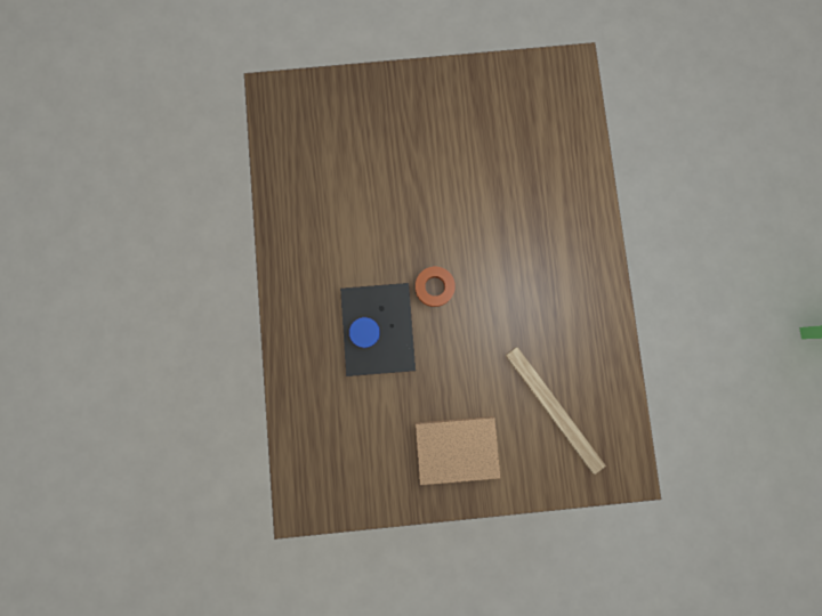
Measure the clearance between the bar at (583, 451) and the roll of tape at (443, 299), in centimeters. 12 cm
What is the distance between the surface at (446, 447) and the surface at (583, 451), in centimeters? 21 cm
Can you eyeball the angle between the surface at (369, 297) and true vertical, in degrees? 90 deg
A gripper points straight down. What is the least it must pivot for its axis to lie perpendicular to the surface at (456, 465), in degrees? 0 deg
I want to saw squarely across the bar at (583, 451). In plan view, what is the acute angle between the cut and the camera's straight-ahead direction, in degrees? 54 deg
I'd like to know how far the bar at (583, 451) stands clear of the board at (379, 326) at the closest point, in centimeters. 14 cm
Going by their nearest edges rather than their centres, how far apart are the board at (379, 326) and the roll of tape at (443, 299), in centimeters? 1 cm
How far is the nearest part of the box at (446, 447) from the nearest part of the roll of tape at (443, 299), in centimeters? 18 cm
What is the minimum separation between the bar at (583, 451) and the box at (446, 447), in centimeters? 7 cm
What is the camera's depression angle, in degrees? 84 deg
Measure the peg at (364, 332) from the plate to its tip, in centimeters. 1 cm
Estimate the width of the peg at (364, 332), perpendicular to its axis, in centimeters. 5 cm
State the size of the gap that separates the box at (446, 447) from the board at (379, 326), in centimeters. 8 cm
